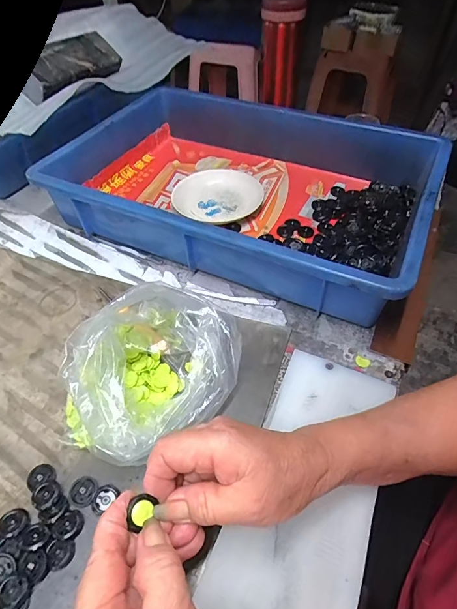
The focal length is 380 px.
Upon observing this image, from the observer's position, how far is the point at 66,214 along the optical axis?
473mm

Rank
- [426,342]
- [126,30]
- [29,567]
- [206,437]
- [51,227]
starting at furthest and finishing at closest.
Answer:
[426,342]
[126,30]
[51,227]
[29,567]
[206,437]

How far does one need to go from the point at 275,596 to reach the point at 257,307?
0.242 metres

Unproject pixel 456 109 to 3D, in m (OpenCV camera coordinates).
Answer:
(0.907, -0.775, 1.500)

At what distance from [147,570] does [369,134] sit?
513 mm

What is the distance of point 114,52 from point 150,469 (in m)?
0.603

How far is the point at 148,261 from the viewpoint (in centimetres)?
44.3

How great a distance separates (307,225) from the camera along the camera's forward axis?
1.524 feet

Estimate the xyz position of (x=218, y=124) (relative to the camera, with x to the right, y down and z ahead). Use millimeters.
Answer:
(-15, -278, 586)

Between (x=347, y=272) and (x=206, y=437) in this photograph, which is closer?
(x=206, y=437)

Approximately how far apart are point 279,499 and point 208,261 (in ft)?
0.870

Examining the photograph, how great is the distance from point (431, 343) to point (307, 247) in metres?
0.814

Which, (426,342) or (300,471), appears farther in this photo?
(426,342)

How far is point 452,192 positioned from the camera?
1388 mm

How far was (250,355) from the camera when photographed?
0.353 m

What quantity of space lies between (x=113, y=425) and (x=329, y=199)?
0.384 metres

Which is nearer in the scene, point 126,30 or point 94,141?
point 94,141

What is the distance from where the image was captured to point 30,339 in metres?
0.373

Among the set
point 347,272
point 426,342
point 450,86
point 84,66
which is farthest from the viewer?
point 450,86

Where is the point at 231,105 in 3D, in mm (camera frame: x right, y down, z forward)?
(5, -280, 534)

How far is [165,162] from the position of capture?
569 mm

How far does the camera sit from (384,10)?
3.395 feet

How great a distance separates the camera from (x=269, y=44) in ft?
1.670
